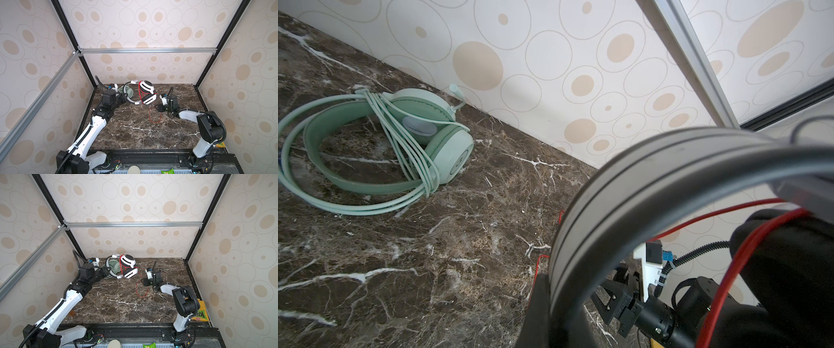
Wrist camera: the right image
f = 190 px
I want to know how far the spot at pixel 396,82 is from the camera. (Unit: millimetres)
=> Roughly 392 millimetres.
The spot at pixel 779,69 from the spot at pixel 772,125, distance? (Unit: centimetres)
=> Roughly 20.2 centimetres.
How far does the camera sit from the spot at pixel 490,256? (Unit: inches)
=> Roughly 14.6 inches.
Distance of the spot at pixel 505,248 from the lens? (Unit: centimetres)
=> Roughly 39.9 centimetres.
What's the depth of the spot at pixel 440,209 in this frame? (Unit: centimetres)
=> Roughly 34.8 centimetres.
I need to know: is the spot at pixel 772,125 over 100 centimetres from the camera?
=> No.
